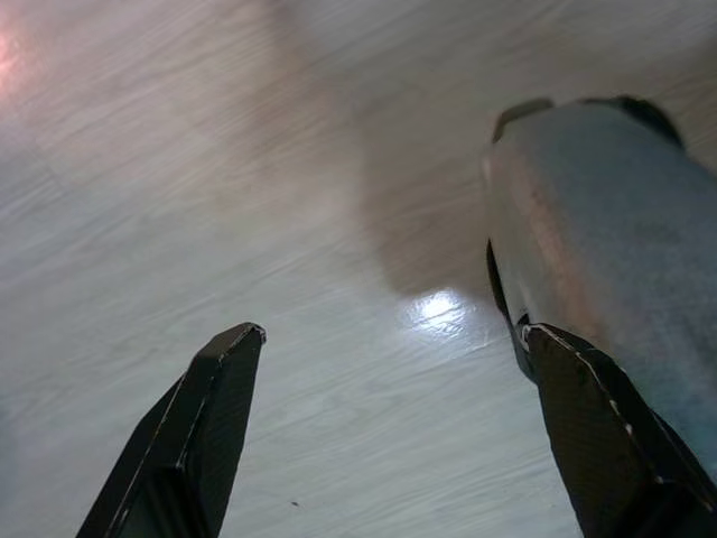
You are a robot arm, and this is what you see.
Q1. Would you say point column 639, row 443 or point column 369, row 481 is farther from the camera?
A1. point column 369, row 481

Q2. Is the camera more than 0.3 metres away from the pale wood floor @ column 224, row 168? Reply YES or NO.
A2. YES

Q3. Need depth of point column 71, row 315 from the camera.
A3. 0.513 metres

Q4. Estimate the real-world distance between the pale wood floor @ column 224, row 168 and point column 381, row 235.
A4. 0.179 metres

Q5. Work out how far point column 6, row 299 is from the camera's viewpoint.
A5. 0.513 metres

